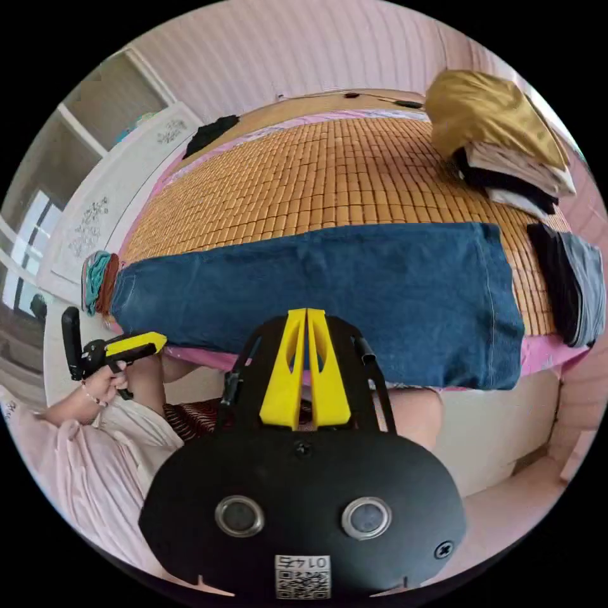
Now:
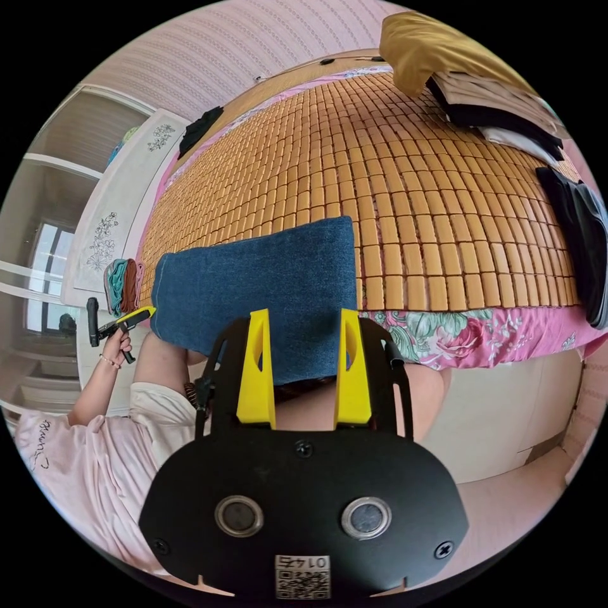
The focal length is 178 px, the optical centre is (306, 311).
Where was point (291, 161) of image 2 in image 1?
[315, 188]
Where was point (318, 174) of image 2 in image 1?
[344, 208]
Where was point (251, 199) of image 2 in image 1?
[268, 217]
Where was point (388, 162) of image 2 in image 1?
[409, 210]
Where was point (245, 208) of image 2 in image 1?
[260, 225]
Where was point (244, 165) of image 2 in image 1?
[261, 181]
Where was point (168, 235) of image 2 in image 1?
[160, 236]
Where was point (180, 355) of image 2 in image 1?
[158, 370]
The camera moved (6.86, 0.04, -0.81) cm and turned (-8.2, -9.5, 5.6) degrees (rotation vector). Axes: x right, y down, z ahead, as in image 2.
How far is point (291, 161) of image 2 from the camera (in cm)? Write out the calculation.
Same point in image 1: (315, 188)
Lens distortion: too large to triangulate
Estimated depth ≈ 27.8 cm
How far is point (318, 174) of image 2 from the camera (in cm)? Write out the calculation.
Same point in image 1: (344, 208)
Lens distortion: too large to triangulate
Estimated depth ≈ 24.4 cm
